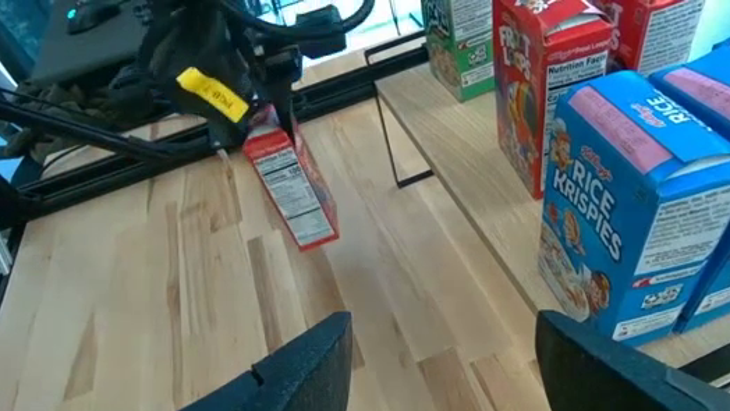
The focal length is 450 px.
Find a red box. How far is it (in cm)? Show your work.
Pixel: (282, 160)
Endpoints: (258, 115), (323, 243)
Size in pixels = √((323 - 258)² + (243 - 115)²) = 144 px
True size ≈ 13.2 cm
Distance from the camera = focal length × true size / size in pixels = 450 × 13.2 / 144 = 41.2 cm
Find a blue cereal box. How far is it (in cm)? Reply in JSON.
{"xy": [651, 179], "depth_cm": 15.5}
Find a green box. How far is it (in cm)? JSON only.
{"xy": [468, 35], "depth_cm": 38.0}
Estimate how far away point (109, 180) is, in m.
0.689
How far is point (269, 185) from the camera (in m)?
0.400
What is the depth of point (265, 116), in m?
0.384
